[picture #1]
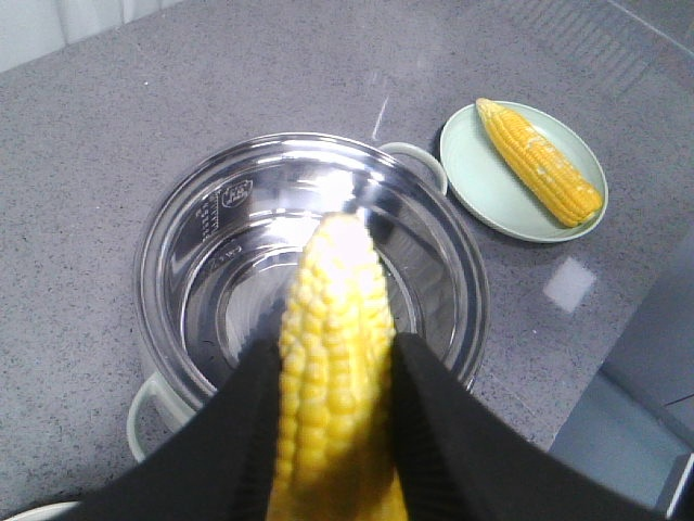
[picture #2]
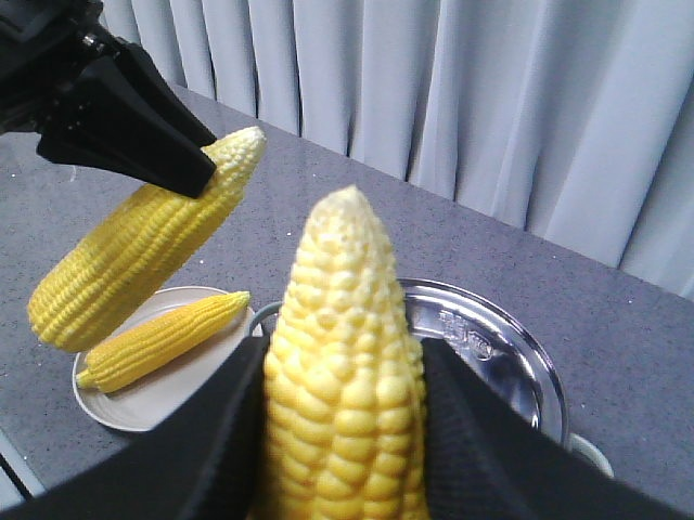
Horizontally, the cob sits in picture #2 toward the left.
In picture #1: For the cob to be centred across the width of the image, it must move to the left.
